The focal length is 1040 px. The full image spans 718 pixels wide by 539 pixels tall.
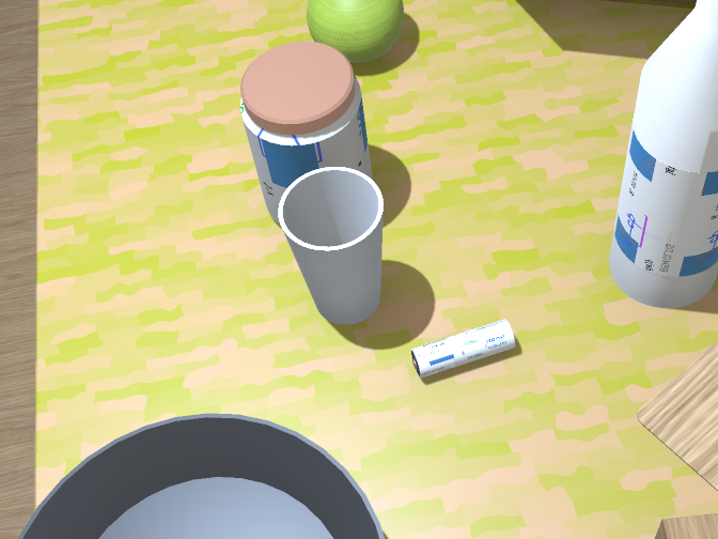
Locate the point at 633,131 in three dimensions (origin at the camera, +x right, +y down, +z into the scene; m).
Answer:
(0.170, -0.086, 0.649)

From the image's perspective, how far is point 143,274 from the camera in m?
0.806

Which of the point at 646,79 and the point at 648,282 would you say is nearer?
the point at 646,79

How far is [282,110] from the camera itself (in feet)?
2.335

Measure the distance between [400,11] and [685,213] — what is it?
0.333m

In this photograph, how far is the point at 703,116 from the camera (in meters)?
0.589

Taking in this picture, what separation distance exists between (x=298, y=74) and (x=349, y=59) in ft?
0.536

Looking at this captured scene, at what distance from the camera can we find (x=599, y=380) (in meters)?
0.718

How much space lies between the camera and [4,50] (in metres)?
1.904

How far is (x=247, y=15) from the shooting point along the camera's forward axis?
0.965 metres

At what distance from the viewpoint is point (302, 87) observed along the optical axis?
0.723 meters

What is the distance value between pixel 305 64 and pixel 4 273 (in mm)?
1026

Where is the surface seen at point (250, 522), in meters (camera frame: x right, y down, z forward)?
(-0.071, 0.165, 0.678)

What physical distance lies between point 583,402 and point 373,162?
26.6cm

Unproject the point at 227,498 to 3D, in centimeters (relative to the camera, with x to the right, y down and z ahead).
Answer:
(-8.8, 15.2, 68.9)

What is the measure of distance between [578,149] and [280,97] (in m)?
0.258

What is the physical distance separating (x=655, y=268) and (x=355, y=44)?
318 millimetres

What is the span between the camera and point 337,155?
739 millimetres

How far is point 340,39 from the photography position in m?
0.865
